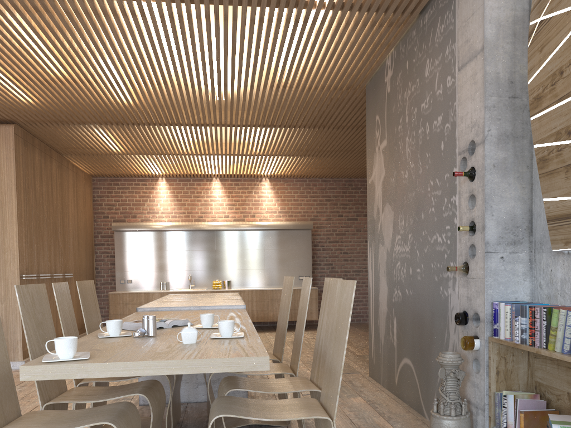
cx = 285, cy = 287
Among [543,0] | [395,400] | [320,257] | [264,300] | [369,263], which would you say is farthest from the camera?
[320,257]

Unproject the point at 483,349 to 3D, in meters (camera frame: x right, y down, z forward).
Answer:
(1.25, 0.39, 3.09)

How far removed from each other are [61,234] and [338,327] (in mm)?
7010

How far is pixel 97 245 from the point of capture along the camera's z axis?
1035 cm

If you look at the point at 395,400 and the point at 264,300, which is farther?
the point at 264,300

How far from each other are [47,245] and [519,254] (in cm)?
677

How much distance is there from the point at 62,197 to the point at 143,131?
2.14m

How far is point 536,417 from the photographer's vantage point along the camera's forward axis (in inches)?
110

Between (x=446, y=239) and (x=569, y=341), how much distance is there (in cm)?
134

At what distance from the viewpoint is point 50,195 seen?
767 cm

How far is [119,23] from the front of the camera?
13.0 feet

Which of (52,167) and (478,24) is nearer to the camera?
(478,24)

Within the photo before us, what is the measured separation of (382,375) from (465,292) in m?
2.03

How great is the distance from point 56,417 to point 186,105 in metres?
4.63

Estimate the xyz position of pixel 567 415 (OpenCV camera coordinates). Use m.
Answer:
(1.49, 0.67, 2.58)

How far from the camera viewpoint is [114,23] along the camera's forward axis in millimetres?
4029

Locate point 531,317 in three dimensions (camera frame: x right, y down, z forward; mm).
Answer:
(1334, 165, 2656)

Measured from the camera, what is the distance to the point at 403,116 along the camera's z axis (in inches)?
171

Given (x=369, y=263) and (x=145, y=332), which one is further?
(x=369, y=263)

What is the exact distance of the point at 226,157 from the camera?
8705 millimetres

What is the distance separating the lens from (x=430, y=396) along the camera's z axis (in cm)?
392

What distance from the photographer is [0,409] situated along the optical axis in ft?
7.64

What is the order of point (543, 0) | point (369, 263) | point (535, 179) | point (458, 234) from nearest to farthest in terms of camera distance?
point (543, 0) → point (535, 179) → point (458, 234) → point (369, 263)
